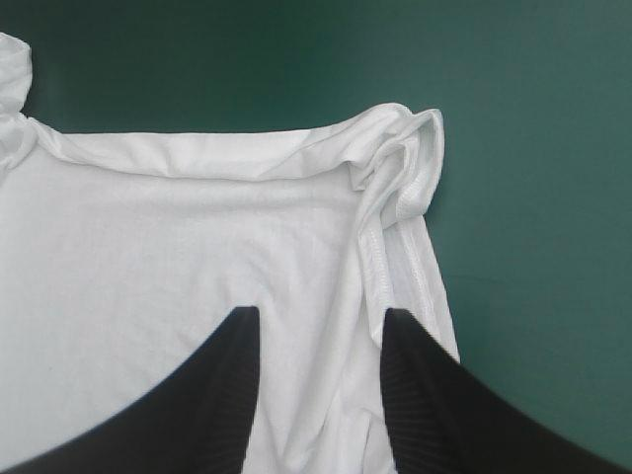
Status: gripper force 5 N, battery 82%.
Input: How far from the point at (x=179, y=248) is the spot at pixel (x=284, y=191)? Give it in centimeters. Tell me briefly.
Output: Roughly 9.6 centimeters in a straight line.
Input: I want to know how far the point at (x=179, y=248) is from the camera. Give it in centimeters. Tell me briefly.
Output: Depth: 38.7 centimeters.
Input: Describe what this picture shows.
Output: A rumpled piece of white fabric lies on a dark green surface, with two black gripper fingers reaching in from the bottom edge.
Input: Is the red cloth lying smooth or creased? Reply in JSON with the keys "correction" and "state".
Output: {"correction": "The cloth is white, not red.", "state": "creased"}
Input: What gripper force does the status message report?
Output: The reported gripper force is 5 N.
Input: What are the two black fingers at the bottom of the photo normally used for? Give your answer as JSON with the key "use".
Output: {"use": "gripping and holding objects"}
